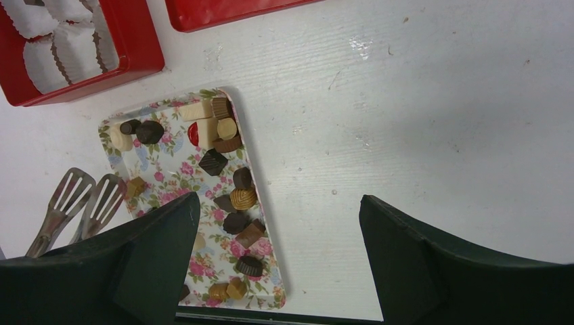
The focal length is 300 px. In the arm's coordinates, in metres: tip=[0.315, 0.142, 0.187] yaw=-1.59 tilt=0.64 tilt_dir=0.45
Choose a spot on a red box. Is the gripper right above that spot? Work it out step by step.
Red box: pixel (126, 13)
Where the gripper would land: (335, 130)
Gap right in the picture ≈ -0.217 m
Gap up in the picture ≈ 0.117 m
Picture right, in the arm's axes = (cos(yaw), sin(yaw)) = (cos(-1.59), sin(-1.59)) = (-0.019, -1.000)
Picture up, in the arm's axes = (-sin(yaw), cos(yaw)) = (1.000, -0.019)
Move = gap right × picture right + gap up × picture up = -0.217 × (-0.019, -1.000) + 0.117 × (1.000, -0.019) = (0.121, 0.215) m
Target = tip + move = (0.315, 0.142) + (0.121, 0.215) = (0.436, 0.357) m
Distance to move = √(0.121² + 0.215²) = 0.247 m
Lined up (within 0.02 m)? 0.247 ≥ 0.02, so no
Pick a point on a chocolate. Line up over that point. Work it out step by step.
Chocolate: pixel (214, 162)
Where the gripper would land: (335, 130)
Gap right in the picture ≈ -0.139 m
Gap up in the picture ≈ -0.045 m
Picture right, in the arm's axes = (cos(yaw), sin(yaw)) = (cos(-1.59), sin(-1.59)) = (-0.019, -1.000)
Picture up, in the arm's axes = (-sin(yaw), cos(yaw)) = (1.000, -0.019)
Move = gap right × picture right + gap up × picture up = -0.139 × (-0.019, -1.000) + (-0.045) × (1.000, -0.019) = (-0.042, 0.140) m
Target = tip + move = (0.315, 0.142) + (-0.042, 0.140) = (0.273, 0.282) m
Distance to move = √((-0.042)² + 0.140²) = 0.146 m
Lined up to begin with (within 0.02 m)? 0.146 ≥ 0.02, so no
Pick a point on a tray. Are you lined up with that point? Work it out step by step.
Tray: pixel (164, 162)
Where the gripper would land: (335, 130)
Gap right in the picture ≈ -0.224 m
Gap up in the picture ≈ -0.057 m
Picture right, in the arm's axes = (cos(yaw), sin(yaw)) = (cos(-1.59), sin(-1.59)) = (-0.019, -1.000)
Picture up, in the arm's axes = (-sin(yaw), cos(yaw)) = (1.000, -0.019)
Move = gap right × picture right + gap up × picture up = -0.224 × (-0.019, -1.000) + (-0.057) × (1.000, -0.019) = (-0.053, 0.225) m
Target = tip + move = (0.315, 0.142) + (-0.053, 0.225) = (0.262, 0.367) m
Distance to move = √((-0.053)² + 0.225²) = 0.231 m
Lined up (within 0.02 m)? 0.231 ≥ 0.02, so no
